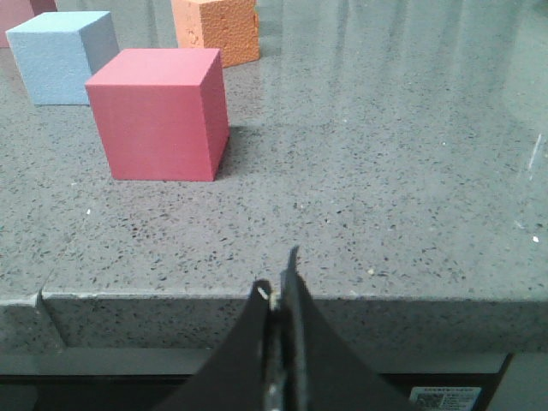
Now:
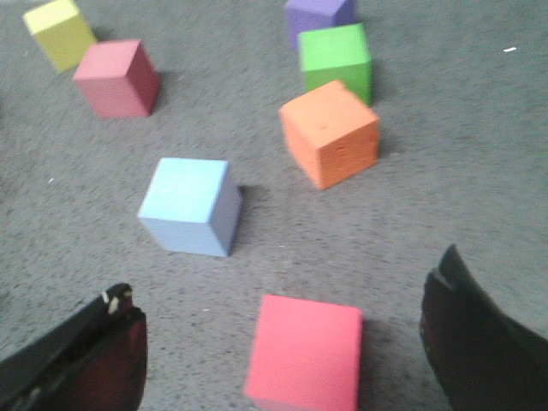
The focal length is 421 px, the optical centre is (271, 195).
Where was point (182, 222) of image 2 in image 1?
[51, 35]
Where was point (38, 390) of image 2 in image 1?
on the gripper
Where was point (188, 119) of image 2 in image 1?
hidden
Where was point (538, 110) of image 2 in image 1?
[395, 37]
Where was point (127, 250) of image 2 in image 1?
out of view
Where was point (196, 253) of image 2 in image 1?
[67, 105]
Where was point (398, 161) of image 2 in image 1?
[279, 58]
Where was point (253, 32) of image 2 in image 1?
[160, 13]
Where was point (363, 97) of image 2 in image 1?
hidden
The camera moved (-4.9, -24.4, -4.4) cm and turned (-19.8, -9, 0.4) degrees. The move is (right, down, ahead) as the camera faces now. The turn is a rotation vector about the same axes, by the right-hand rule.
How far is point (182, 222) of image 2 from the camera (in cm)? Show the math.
Match in image 1: (51, 35)
Lens distortion: small
With the camera's turn undone = (51, 35) rotated by (19.8, 9, -0.4) degrees = (91, -142)
Disparity in y = -142 - 222 = -364 px
Pixels from centre = -142 - 195 = -337 px
Depth = (focal length * move down - pixels from centre * move ahead) / disparity = (421 * (-24.4) - (-337) * (-4.4)) / (-364) = (-10272.4 - 1482.8) / (-364) = -11755.2 / (-364) = 32.3 cm
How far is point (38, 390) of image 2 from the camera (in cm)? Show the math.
Match in image 1: it moves with the camera, so can't triangulate
Depth ≈ 7.1 cm
